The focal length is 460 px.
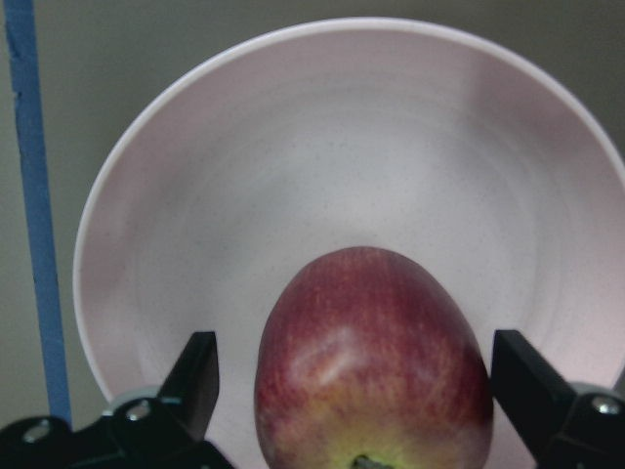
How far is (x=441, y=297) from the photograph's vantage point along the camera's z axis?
0.451 feet

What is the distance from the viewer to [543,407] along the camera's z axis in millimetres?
110

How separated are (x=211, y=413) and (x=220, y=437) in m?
0.065

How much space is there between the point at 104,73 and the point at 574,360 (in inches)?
7.92

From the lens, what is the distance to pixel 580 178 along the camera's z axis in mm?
147

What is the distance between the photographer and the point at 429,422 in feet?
0.367

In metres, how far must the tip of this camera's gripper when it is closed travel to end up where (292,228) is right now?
0.047

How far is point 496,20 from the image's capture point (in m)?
0.150

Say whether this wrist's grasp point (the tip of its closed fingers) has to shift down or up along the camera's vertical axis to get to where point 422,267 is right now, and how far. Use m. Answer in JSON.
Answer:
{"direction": "up", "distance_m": 0.026}

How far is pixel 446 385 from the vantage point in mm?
114

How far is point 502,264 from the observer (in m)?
0.174

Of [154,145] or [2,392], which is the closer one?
[154,145]

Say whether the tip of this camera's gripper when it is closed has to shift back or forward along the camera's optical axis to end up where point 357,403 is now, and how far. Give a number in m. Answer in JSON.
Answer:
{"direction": "back", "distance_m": 0.048}

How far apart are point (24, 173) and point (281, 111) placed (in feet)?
0.332

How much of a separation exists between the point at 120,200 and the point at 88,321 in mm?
46

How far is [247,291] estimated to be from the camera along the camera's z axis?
0.590ft

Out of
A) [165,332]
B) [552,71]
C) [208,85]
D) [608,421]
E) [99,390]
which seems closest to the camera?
[608,421]

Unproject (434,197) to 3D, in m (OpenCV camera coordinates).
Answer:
(0.041, -0.013, 0.166)

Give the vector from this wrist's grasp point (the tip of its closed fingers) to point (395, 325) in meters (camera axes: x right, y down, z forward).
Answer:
(0.008, -0.015, -0.041)

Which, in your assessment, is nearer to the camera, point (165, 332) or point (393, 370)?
point (393, 370)

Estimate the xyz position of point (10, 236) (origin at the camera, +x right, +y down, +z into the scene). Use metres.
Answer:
(-0.122, 0.001, 0.179)

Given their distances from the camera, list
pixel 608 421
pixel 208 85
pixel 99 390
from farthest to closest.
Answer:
pixel 99 390 → pixel 208 85 → pixel 608 421

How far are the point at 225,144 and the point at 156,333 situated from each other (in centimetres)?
8.0

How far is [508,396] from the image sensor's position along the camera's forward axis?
0.132m

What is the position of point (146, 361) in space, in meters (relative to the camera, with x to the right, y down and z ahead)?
(-0.068, 0.050, 0.178)

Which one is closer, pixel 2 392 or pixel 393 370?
pixel 393 370

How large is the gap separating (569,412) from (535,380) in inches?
0.53
